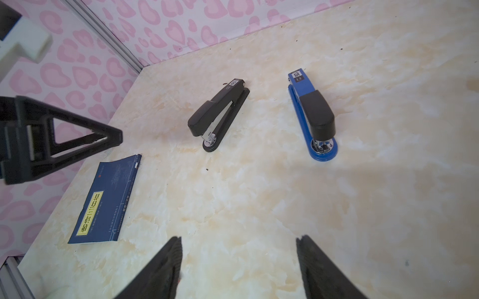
The stapler seen at (210, 121) is how far from the blue booklet seen at (100, 219)?
A. 32.0 cm
B. 20.3 cm
C. 50.5 cm
A
Tell me the actual length of the stapler seen at (210, 121).
A. 1.8 cm
B. 3.5 cm
C. 13.2 cm
D. 6.8 cm
C
Does the stapler seen at (210, 121) fit in 10 cm of space side to side?
A. Yes
B. No
A
Which of the blue booklet seen at (100, 219) and the stapler seen at (210, 121) is at the front, depth-wise?
A. the blue booklet
B. the stapler
B
